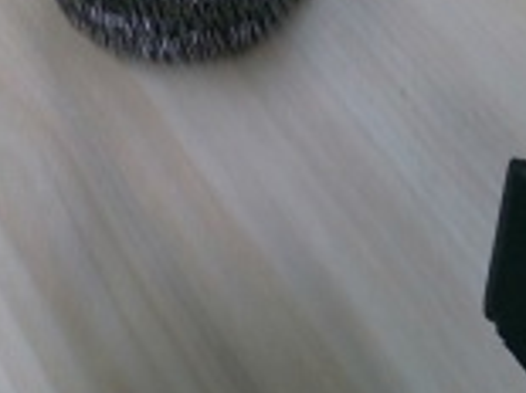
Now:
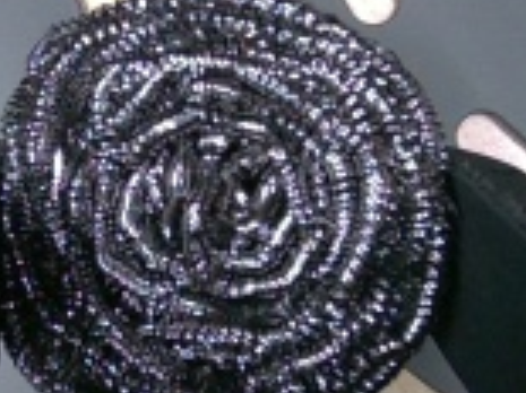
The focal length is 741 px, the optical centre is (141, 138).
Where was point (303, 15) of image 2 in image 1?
out of view
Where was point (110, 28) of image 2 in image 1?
moved
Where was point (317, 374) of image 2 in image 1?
moved
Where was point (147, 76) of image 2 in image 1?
moved
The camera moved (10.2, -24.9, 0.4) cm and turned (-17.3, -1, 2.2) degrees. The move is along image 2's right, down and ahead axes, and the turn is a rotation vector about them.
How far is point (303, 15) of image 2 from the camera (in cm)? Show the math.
Match in image 1: out of view, so can't triangulate
Estimated depth ≈ 7.7 cm
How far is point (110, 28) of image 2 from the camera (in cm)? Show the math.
Match in image 1: it moved, so can't triangulate
Estimated depth ≈ 7.6 cm
